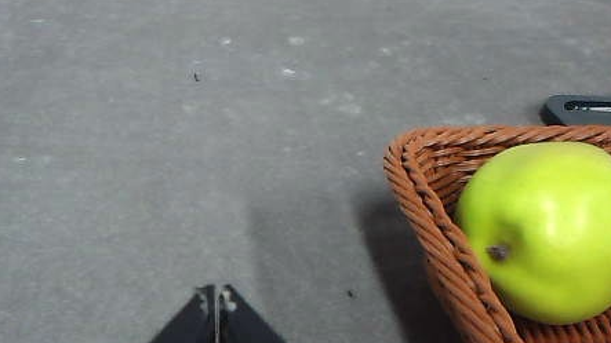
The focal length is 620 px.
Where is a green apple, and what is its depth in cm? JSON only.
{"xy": [553, 229], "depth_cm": 23.1}
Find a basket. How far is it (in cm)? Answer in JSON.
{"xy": [440, 250], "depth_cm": 23.0}
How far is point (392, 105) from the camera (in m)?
0.471
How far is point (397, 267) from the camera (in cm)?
31.8
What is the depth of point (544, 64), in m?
0.540
